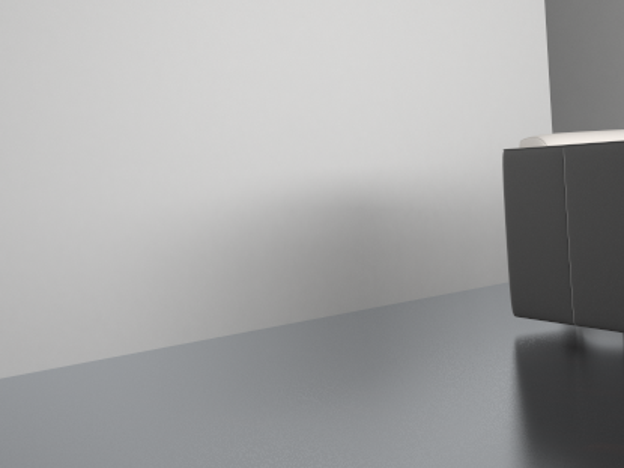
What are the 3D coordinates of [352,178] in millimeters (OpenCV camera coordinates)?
(179, -244, 5793)

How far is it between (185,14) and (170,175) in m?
0.63

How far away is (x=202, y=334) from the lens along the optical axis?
5157 mm

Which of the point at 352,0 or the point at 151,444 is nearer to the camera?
the point at 151,444

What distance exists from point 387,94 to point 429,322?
4.13ft

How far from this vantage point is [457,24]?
6.36 m

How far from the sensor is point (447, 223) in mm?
6279

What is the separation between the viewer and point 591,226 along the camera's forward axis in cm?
426

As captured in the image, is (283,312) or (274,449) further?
(283,312)

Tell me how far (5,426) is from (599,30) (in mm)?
5668

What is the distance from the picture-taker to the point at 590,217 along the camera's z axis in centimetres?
427

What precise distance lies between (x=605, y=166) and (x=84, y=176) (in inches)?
72.3

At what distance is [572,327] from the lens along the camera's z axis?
475 cm

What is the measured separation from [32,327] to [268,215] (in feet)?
3.89

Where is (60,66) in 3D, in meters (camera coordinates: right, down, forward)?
(-0.87, -0.58, 4.70)

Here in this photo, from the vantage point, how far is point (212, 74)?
205 inches

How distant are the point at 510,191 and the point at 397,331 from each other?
70cm

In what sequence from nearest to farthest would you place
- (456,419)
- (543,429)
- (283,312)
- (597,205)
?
(543,429), (456,419), (597,205), (283,312)

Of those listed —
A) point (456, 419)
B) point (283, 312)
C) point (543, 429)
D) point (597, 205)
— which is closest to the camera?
point (543, 429)

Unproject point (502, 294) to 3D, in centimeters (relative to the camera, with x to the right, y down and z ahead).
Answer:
(88, 28, 608)

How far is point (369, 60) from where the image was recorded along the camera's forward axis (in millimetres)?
5885

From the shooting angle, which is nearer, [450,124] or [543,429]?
[543,429]

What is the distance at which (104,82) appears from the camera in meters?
4.83
